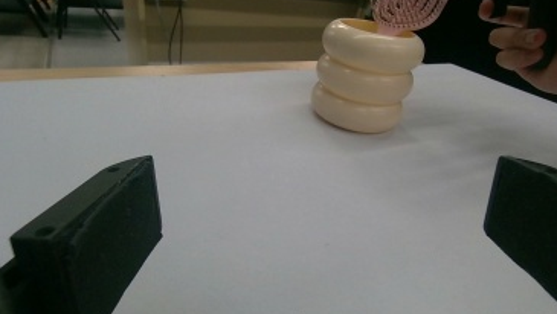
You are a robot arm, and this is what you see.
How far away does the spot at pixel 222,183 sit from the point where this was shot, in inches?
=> 9.7 inches
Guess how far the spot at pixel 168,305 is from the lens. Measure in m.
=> 0.159 meters
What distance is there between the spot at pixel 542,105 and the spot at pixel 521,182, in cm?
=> 57.8 centimeters
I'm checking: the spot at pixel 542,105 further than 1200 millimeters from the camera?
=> No
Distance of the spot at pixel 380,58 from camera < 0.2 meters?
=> No
